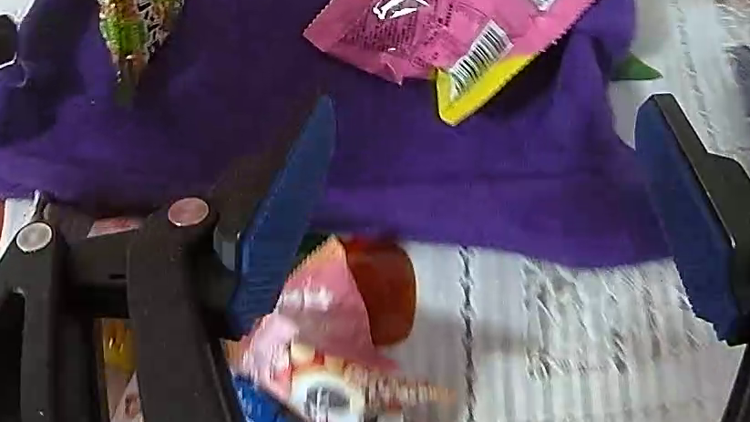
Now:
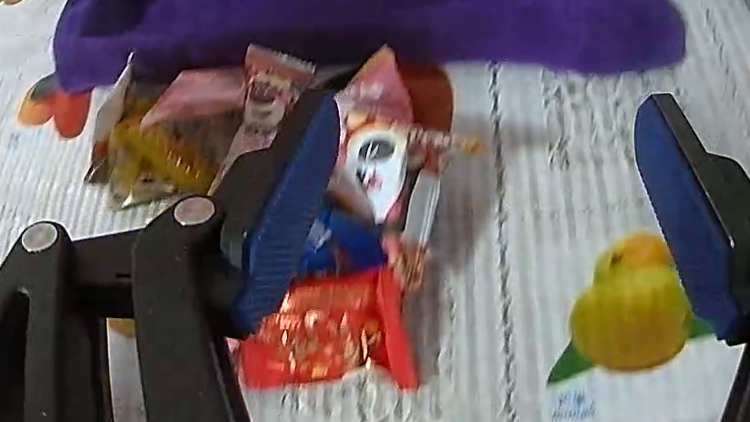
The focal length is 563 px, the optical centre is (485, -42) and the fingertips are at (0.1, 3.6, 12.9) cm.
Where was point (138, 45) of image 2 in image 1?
[48, 176]
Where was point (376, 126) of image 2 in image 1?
[326, 369]
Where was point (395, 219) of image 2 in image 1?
out of view
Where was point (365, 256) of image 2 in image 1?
out of view
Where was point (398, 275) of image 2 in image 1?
out of view
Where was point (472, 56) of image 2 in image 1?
[441, 239]
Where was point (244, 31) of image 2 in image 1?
[169, 165]
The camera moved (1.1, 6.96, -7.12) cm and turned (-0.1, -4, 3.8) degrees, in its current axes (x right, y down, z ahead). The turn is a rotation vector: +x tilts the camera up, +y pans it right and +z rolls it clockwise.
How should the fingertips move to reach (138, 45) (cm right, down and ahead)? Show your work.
Same point in image 1: (48, 176)
Lens distortion: too large to triangulate
Estimated depth: about 28.5 cm
Right of the camera: about -20.5 cm
Down from the camera: about 5.2 cm
From the fingertips = (right, down, depth) - fingertips = (-20.5, 5.2, 28.5) - (0.1, 3.6, 12.9) = (-20.6, 1.6, 15.6) cm
Between the fingers? no
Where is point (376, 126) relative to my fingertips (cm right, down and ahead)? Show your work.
Same point in image 1: (326, 369)
Lens distortion: too large to triangulate
Estimated depth: about 21.6 cm
Right of the camera: about -4.4 cm
Down from the camera: about 6.8 cm
From the fingertips = (right, down, depth) - fingertips = (-4.4, 6.8, 21.6) - (0.1, 3.6, 12.9) = (-4.5, 3.2, 8.7) cm
Between the fingers? no
